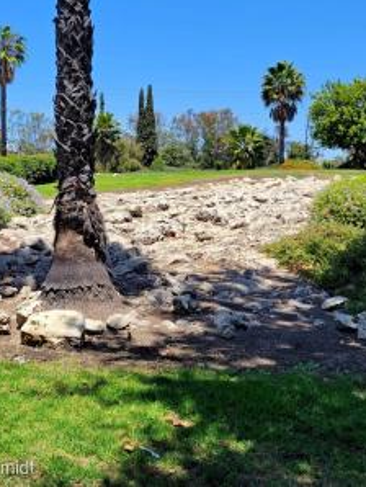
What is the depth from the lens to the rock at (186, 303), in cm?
657.4
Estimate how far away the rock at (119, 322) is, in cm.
597.9
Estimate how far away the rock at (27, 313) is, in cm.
618.6
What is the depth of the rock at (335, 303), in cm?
697.3
